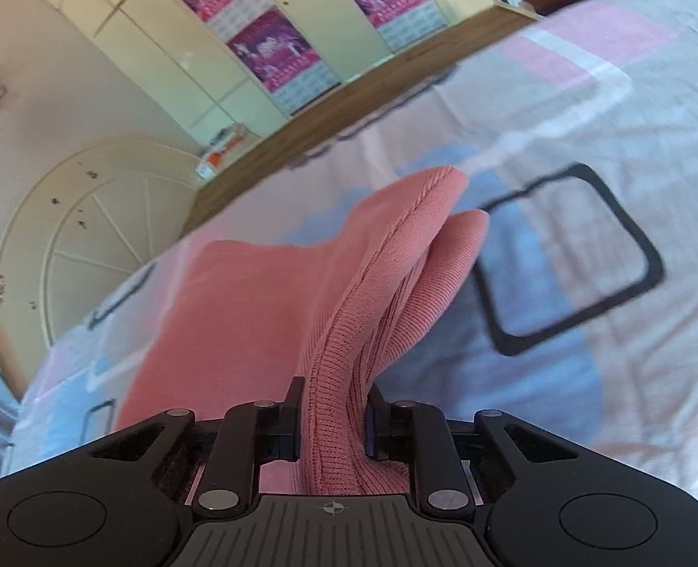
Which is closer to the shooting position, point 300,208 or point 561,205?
point 561,205

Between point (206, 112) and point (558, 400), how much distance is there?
2.569 m

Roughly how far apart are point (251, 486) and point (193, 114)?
2619 mm

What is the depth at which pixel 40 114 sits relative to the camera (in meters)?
1.282

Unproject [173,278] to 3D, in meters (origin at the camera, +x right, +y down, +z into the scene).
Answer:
(-0.249, -0.009, 0.513)

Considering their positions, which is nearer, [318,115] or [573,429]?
[573,429]

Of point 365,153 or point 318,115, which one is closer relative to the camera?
point 365,153

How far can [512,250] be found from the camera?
8.28 inches

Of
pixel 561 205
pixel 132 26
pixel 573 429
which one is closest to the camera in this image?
pixel 573 429

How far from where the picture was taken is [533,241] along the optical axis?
0.670ft

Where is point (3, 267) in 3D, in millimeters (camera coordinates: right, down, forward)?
(-1191, -64, 947)

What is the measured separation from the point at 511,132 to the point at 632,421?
224 millimetres

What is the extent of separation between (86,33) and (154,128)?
2.883ft

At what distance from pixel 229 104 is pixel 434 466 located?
2540mm

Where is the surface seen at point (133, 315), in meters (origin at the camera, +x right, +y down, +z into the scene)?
(-0.338, 0.049, 0.542)

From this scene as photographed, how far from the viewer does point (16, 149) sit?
3.726 ft

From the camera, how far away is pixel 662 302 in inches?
5.43

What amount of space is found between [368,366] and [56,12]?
2.841 meters

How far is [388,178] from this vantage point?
32.6 cm

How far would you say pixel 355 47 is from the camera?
1980 mm

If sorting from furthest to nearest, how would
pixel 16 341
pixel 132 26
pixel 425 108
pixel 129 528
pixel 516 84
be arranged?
1. pixel 132 26
2. pixel 16 341
3. pixel 425 108
4. pixel 516 84
5. pixel 129 528

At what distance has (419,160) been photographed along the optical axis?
12.36 inches

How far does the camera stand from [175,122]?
221.1 centimetres
